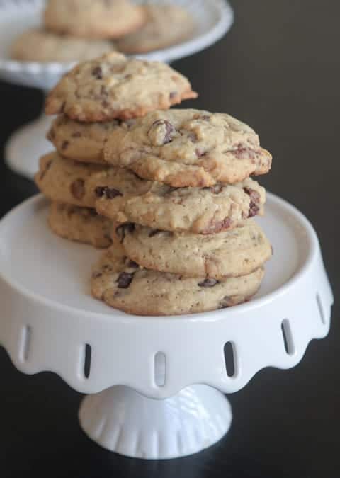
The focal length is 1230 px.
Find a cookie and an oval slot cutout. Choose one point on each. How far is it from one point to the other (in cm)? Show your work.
Cookie: at (165, 288), depth ≈ 52.5 cm
Oval slot cutout: at (160, 369), depth ≈ 53.6 cm
Gap across the image ≈ 3.6 cm
Depth gap = 53.6 − 52.5 = 1.1 cm
Distance = √(gap across the image² + depth gap²) = √(3.6² + 1.1²) = 3.8 cm
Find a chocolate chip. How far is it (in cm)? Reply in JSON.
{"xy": [253, 202], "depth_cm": 52.8}
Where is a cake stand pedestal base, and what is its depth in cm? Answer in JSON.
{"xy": [156, 422], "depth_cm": 59.2}
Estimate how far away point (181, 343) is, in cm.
50.6
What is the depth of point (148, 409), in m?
0.593
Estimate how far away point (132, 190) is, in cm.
53.2
